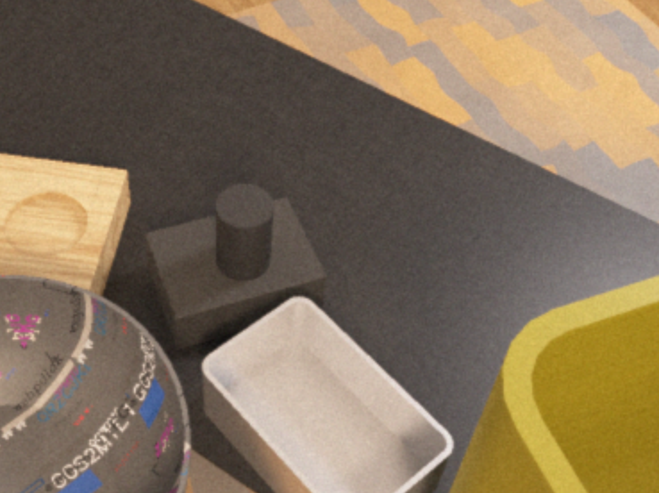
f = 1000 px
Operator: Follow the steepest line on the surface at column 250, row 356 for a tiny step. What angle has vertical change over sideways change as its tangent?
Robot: 89 degrees
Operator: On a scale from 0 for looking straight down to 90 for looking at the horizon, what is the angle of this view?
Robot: 38 degrees
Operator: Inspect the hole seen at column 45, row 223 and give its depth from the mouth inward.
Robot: 5mm
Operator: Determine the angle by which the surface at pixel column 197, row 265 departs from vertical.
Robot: 90 degrees
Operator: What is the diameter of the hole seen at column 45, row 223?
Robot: 43mm
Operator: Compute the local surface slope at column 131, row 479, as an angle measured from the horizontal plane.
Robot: 35 degrees
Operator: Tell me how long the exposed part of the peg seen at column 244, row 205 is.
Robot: 41mm
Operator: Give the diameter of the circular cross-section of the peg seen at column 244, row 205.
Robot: 27mm
